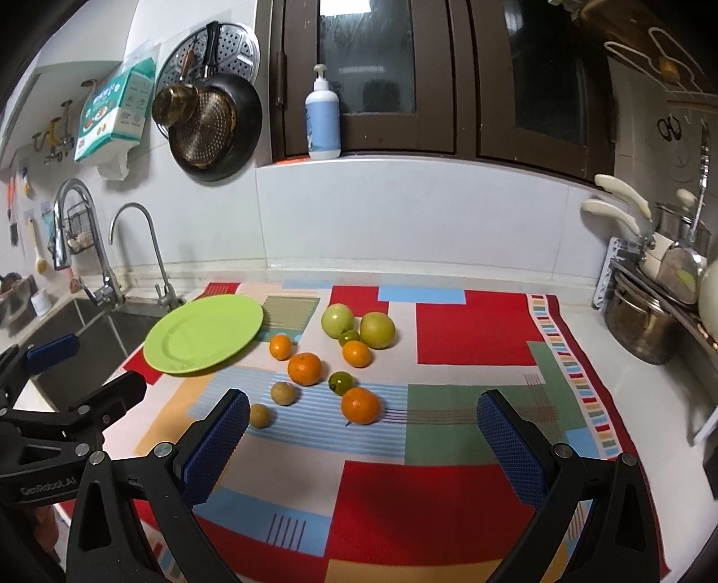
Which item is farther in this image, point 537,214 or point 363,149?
point 363,149

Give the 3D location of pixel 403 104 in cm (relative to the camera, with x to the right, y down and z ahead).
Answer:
(7.6, -38.7, 41.6)

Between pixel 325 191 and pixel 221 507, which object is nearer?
pixel 221 507

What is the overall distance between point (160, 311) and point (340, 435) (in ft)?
1.738

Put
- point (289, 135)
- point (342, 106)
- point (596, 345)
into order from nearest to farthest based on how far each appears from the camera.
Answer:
1. point (596, 345)
2. point (342, 106)
3. point (289, 135)

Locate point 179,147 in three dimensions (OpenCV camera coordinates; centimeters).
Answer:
(-35.9, -31.5, 38.3)

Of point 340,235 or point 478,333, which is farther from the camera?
point 340,235

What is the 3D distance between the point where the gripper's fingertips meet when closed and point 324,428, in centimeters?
16.8

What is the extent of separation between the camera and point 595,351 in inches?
13.46

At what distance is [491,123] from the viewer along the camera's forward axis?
0.396 m

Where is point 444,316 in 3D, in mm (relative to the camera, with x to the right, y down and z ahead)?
(133, 13, 437)

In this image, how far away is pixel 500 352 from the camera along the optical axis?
358 mm

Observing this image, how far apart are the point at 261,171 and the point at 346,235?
205mm

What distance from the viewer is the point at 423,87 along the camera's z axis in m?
0.385

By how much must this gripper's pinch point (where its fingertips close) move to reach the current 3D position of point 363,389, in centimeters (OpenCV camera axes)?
(-0.1, 4.5, 14.1)

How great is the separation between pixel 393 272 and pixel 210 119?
17.74 inches

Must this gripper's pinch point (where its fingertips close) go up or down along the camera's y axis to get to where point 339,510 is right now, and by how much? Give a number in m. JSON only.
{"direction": "down", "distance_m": 0.134}

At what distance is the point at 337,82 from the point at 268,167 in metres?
0.223

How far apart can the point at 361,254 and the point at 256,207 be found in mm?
226

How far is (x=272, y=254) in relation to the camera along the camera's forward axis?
0.531 meters

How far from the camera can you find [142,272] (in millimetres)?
593

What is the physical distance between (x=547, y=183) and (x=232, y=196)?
1.967 feet

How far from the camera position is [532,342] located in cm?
37.2

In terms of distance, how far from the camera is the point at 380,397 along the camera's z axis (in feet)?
0.997

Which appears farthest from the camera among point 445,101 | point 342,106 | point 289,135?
point 289,135

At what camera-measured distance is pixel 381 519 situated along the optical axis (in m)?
0.180

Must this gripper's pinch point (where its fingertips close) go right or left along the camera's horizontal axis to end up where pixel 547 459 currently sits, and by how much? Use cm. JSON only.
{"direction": "right", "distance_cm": 5.3}
